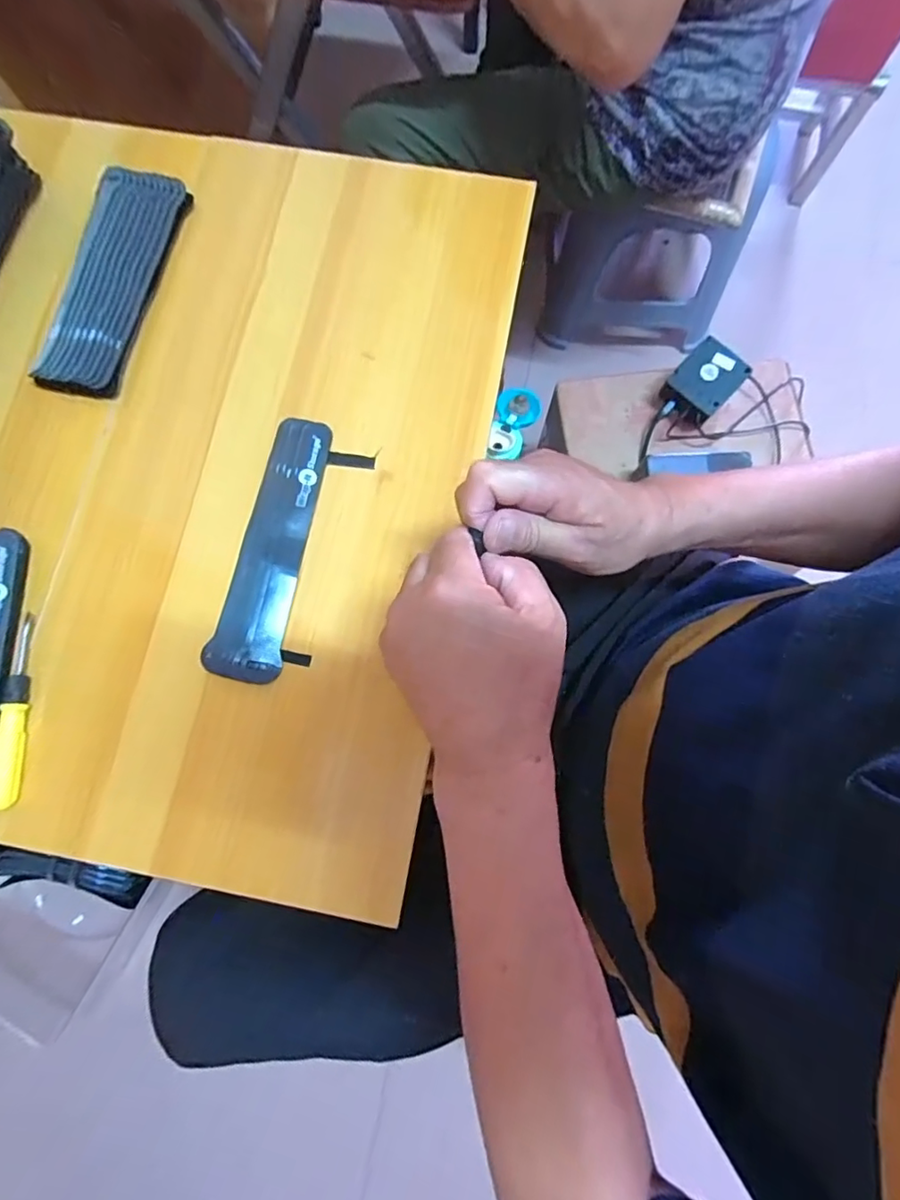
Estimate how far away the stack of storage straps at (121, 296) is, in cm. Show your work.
Opposite edges: (153, 172), (72, 394)
True size ≈ 19.4 cm
Size in the image = √((153 - 72)² + (394 - 172)²) = 236 px
Focal length ≈ 540 px
Distance from the camera = focal length · true size / size in the image = 540 · 19.4 / 236 = 44.4 cm
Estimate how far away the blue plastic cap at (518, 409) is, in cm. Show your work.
Opposite edges: (495, 409), (541, 409)
True size ≈ 6.5 cm
Size in the image = 541 - 495 = 46 px
Distance from the camera = focal length · true size / size in the image = 540 · 6.5 / 46 = 76.3 cm
